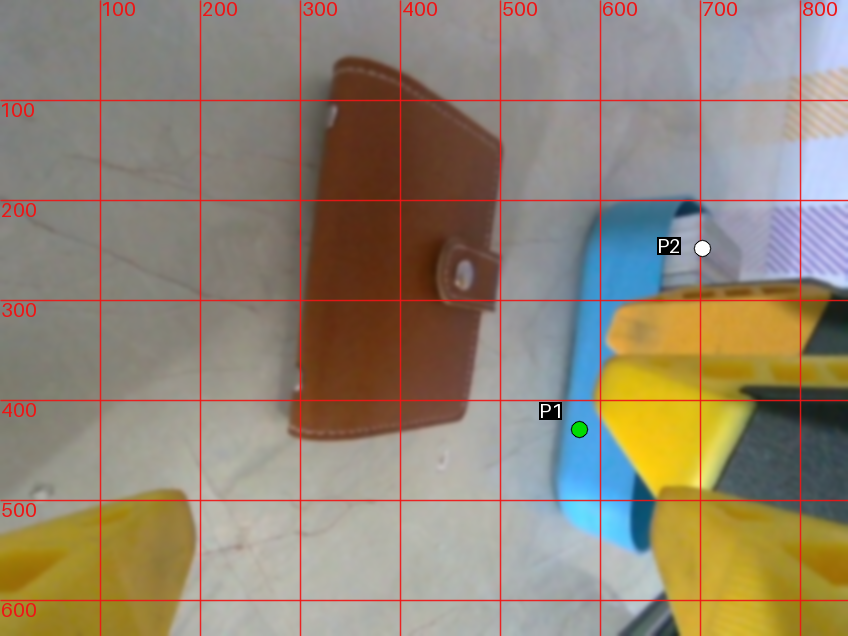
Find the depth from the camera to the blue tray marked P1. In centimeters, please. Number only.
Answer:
26.6
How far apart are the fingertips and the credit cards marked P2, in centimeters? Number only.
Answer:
21.1
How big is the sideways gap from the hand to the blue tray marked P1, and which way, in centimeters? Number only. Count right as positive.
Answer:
+8.3
